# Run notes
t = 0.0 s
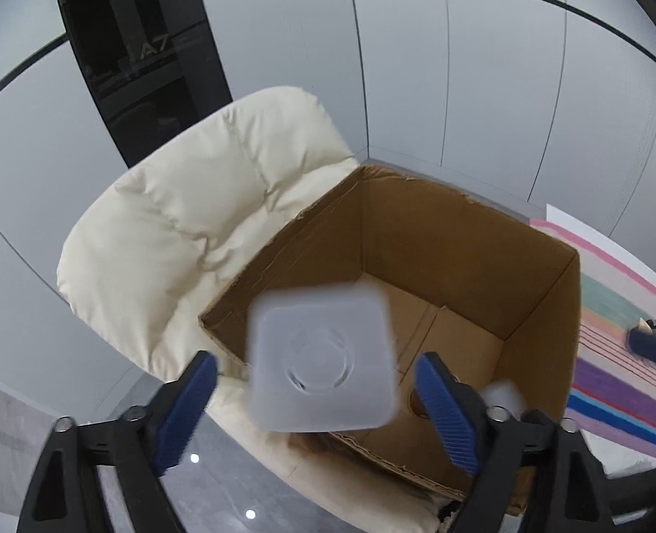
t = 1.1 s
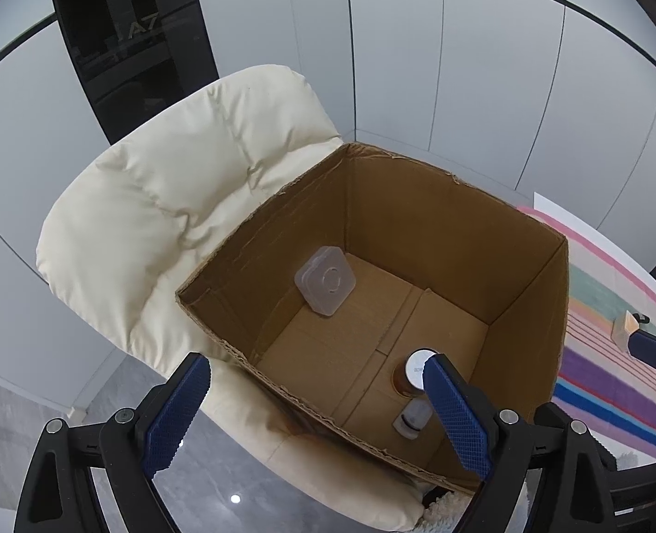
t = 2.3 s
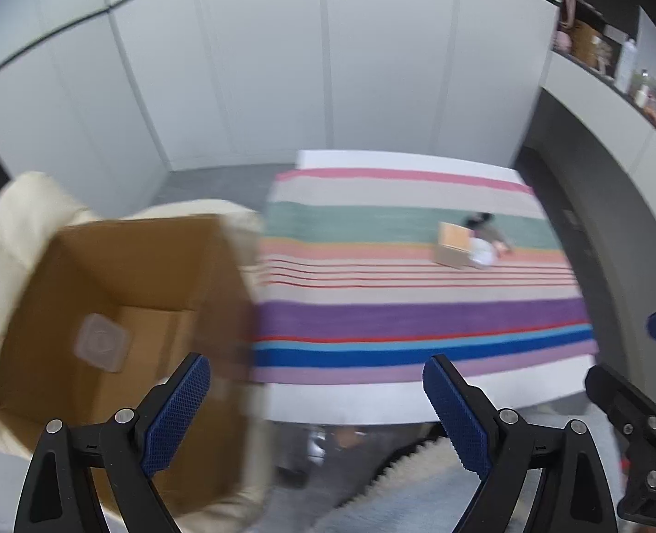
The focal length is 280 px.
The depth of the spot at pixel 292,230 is 18.1 inches.
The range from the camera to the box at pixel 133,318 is 16.5 inches.
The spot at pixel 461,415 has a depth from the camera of 3.0 inches.
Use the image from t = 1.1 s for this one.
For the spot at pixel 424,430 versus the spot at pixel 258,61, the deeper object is the spot at pixel 258,61.
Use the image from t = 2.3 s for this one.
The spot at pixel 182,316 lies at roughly 16.7 inches from the camera.
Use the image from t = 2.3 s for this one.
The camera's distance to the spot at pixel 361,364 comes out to 13.6 inches.
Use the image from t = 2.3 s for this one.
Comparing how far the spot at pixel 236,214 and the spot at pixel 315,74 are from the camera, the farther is the spot at pixel 315,74.
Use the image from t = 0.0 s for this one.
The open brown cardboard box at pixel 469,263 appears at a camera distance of 13.8 inches.
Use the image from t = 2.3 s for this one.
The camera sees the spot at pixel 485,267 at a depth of 16.6 inches.
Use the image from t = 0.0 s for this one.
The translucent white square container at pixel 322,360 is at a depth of 3.9 inches.
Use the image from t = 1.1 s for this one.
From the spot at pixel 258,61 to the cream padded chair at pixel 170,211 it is 29.6 inches.
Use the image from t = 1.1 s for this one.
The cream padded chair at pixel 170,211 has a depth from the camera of 13.2 inches.
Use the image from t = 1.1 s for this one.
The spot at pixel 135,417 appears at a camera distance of 2.4 inches.
